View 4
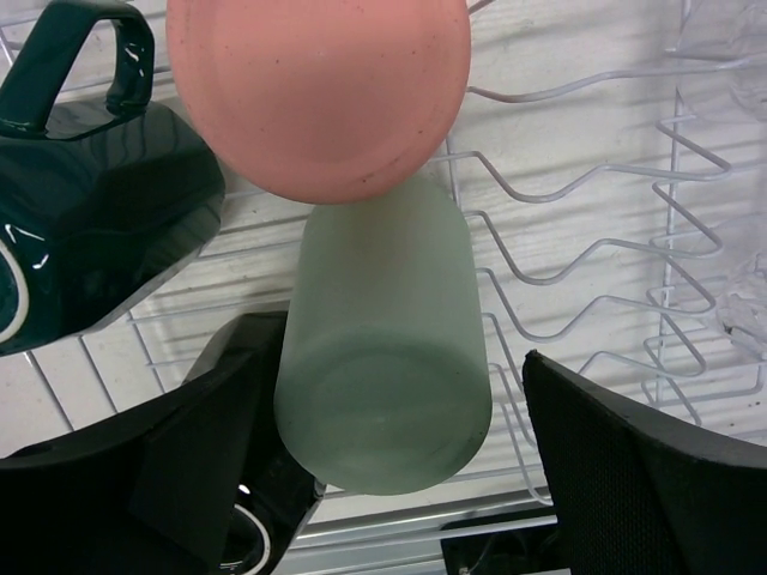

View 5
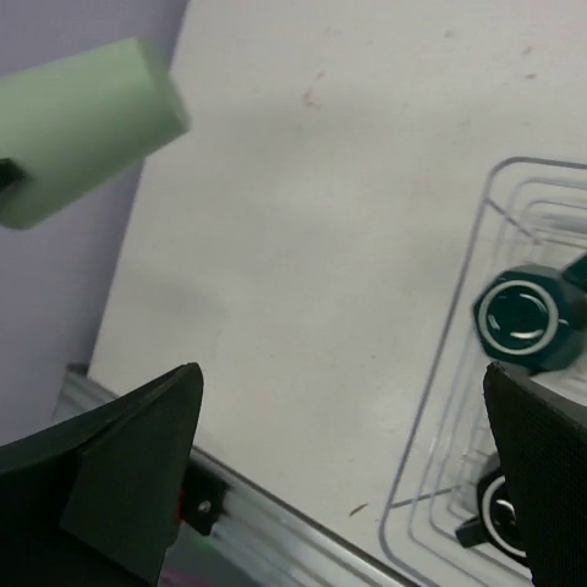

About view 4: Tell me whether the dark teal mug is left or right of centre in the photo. left
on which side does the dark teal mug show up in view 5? right
